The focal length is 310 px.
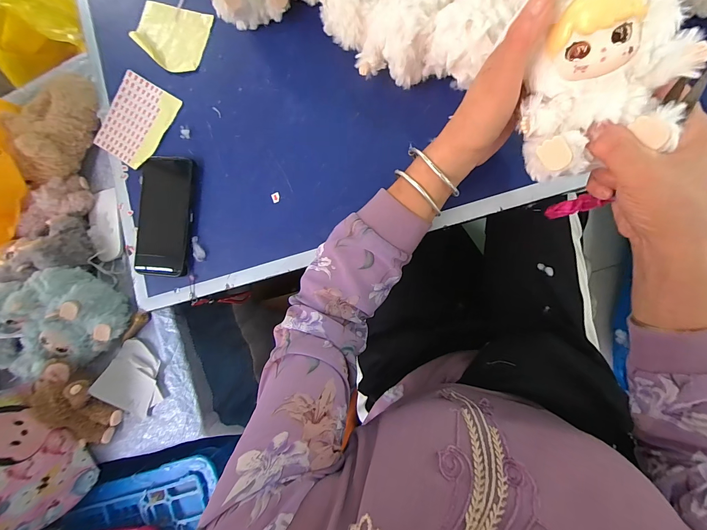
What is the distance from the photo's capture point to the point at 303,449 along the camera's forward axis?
0.238m

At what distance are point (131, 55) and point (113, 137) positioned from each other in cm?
12.8

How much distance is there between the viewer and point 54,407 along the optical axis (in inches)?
16.95

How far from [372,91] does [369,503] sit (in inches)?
16.40

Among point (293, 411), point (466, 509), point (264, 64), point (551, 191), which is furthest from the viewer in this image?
point (264, 64)

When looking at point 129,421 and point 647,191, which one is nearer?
point 647,191

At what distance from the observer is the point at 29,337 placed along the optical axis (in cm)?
43.7

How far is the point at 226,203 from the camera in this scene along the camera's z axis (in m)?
0.432

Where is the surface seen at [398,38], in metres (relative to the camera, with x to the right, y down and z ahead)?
(0.048, -0.239, 0.326)

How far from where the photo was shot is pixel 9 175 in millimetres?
468

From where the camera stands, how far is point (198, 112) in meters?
0.442

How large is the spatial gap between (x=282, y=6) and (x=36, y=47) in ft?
2.826

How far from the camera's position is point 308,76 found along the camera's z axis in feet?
1.337

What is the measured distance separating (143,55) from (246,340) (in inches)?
19.12

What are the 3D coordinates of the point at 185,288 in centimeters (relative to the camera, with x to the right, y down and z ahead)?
(-23.3, 3.2, 43.1)

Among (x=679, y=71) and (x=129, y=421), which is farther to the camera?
(x=129, y=421)

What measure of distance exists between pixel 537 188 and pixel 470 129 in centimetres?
15.2

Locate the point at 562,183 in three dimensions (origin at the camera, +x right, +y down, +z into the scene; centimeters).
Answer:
(23.5, -9.2, 34.9)

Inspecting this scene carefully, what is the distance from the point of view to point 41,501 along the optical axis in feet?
1.338

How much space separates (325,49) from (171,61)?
242mm

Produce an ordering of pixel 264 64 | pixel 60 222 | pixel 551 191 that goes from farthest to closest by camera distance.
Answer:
pixel 60 222 > pixel 264 64 > pixel 551 191

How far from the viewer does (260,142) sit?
1.412 ft

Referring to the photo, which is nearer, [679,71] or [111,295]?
[679,71]
